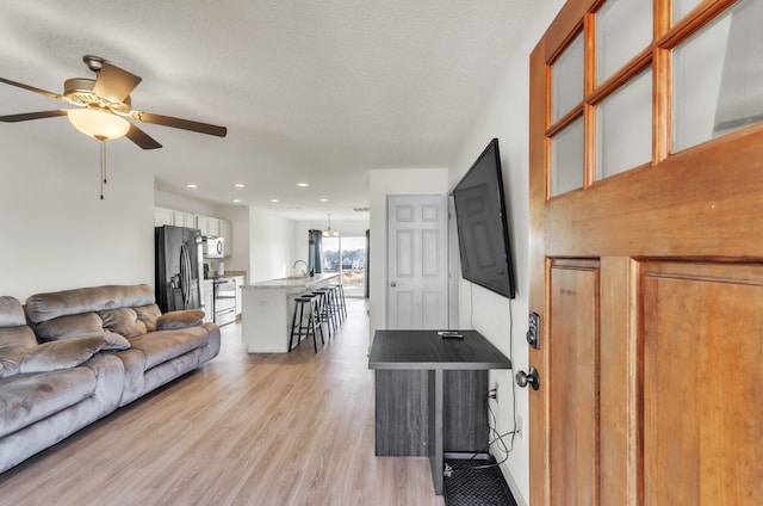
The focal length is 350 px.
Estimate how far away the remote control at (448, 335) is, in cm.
260.5
